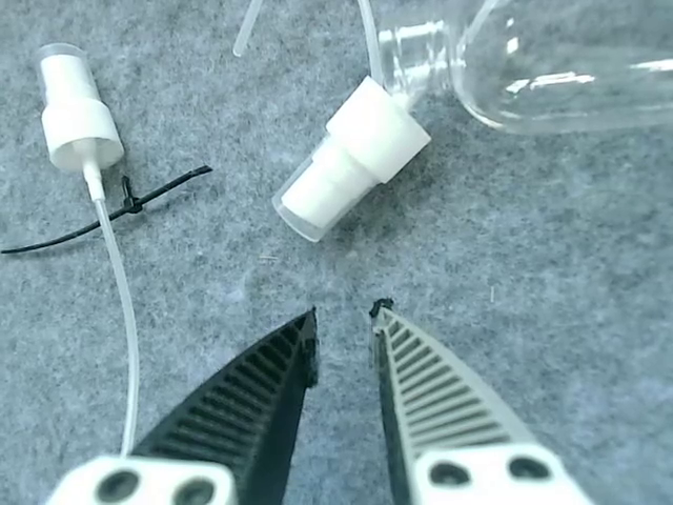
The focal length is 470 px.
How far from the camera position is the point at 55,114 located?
6.20 inches

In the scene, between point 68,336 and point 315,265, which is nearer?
point 315,265

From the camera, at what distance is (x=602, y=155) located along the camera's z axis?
113 mm

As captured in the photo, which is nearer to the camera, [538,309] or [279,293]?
[538,309]

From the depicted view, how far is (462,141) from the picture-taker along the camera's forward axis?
0.411ft

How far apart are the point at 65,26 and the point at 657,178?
0.200 metres

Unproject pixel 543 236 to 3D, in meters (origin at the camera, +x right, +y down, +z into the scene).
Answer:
(0.052, -0.004, 0.119)

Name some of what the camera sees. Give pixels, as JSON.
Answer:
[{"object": "thin black cable tie", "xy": [130, 206]}]

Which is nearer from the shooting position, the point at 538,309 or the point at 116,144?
the point at 538,309

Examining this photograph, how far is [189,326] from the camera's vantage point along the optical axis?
0.530 feet

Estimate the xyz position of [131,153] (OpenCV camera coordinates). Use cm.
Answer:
(-7.2, -3.5, 16.8)

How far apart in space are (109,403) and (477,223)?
5.77 inches

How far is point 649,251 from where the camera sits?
11.1 centimetres

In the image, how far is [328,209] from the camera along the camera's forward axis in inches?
4.95

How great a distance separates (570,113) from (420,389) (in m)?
0.075

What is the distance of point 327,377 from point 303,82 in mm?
89

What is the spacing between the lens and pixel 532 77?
11.5 cm

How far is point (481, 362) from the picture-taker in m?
0.126
